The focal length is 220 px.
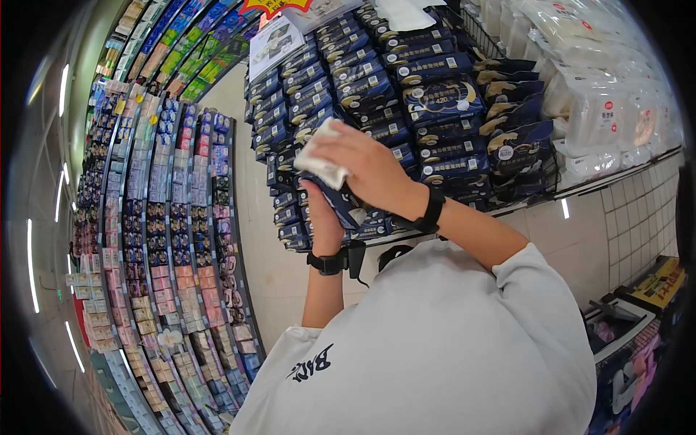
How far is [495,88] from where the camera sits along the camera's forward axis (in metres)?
0.382

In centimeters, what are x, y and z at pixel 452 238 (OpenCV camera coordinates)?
(14.3, 3.1, 30.0)

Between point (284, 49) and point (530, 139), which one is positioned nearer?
point (530, 139)

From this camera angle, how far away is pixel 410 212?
0.299 meters

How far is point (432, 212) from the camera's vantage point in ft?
0.944

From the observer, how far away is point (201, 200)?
203.7 cm

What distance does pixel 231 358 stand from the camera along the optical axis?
185.5 cm

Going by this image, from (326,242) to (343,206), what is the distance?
0.067m

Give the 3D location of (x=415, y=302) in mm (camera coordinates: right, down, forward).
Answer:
(74, 103, 247)

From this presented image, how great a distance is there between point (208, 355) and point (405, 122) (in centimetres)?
255.9

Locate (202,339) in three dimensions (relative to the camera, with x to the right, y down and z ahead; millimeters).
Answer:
(-1542, 1253, 1631)

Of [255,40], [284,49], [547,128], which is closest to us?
[547,128]

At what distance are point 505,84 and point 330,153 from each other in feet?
1.549

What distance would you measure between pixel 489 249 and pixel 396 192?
170mm

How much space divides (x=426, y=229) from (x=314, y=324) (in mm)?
281

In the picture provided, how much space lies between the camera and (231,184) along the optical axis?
7.957 feet

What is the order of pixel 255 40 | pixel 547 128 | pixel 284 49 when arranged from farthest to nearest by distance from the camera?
pixel 255 40 > pixel 284 49 > pixel 547 128

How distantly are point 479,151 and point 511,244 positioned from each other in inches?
10.06

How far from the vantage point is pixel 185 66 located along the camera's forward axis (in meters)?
2.818

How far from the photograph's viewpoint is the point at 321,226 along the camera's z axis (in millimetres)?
349

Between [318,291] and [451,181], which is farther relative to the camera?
[451,181]

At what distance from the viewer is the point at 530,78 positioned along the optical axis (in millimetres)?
363

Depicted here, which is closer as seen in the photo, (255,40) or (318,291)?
(318,291)
